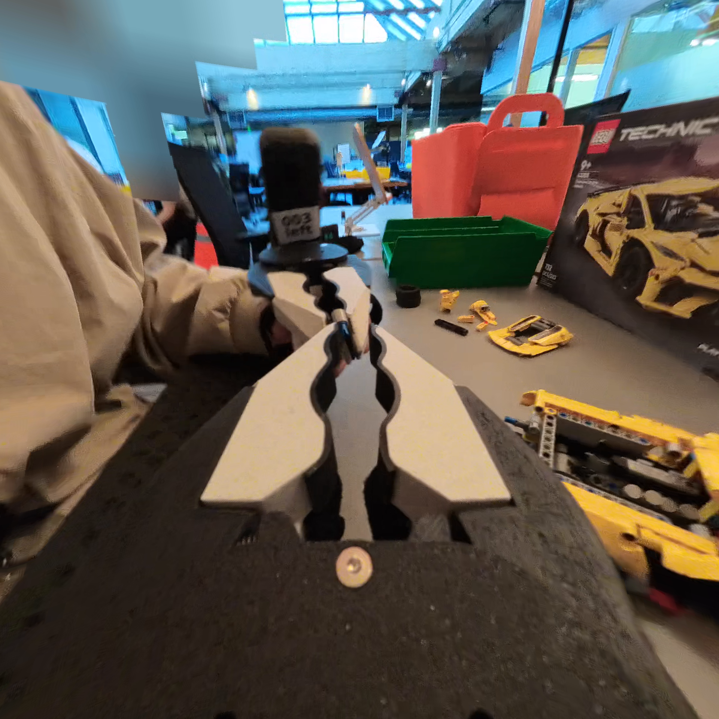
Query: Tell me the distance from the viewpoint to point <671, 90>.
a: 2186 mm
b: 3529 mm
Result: b
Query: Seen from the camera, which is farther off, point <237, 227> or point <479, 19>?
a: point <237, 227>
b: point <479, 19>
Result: b
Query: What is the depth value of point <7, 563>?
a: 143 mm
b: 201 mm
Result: b
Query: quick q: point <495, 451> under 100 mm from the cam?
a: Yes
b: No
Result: a
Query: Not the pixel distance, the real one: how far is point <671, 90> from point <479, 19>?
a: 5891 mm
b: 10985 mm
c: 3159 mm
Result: c
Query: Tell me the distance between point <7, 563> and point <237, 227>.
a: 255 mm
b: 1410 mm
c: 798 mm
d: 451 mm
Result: b
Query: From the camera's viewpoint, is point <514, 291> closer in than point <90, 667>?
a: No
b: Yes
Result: a
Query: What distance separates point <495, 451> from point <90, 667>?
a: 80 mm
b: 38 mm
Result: a
